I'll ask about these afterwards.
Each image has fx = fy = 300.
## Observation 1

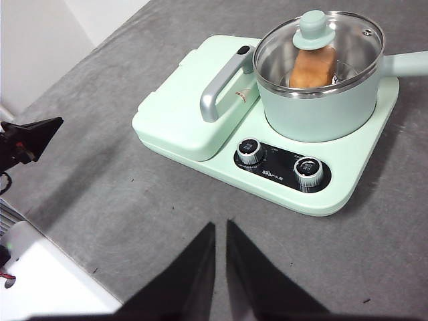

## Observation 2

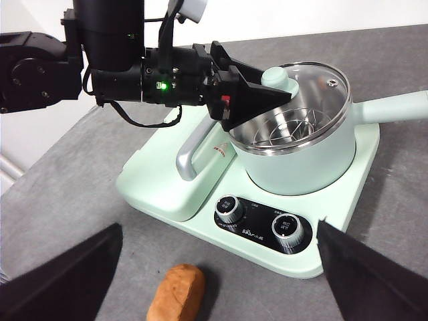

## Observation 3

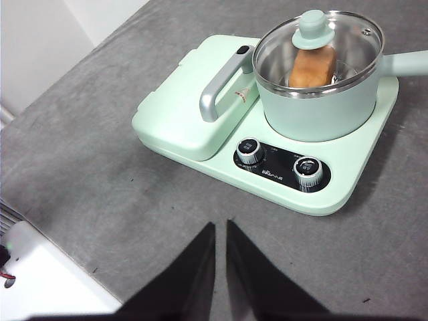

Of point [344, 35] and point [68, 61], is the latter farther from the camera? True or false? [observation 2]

False.

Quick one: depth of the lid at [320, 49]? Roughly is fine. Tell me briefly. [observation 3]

The lid at [320, 49] sits about 0.36 m away.

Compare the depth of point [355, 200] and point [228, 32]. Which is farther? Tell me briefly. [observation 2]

That would be point [228, 32].

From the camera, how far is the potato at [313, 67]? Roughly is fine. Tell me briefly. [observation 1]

It's 0.37 m away.

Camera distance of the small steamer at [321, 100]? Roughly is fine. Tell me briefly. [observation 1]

I'd estimate 0.34 m.

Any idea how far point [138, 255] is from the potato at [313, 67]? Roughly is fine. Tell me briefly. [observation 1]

approx 0.35 m

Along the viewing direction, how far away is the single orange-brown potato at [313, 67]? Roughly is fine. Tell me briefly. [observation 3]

The single orange-brown potato at [313, 67] sits about 0.37 m away.

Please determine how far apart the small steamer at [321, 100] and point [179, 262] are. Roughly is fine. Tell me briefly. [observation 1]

Best guess: 0.30 m.

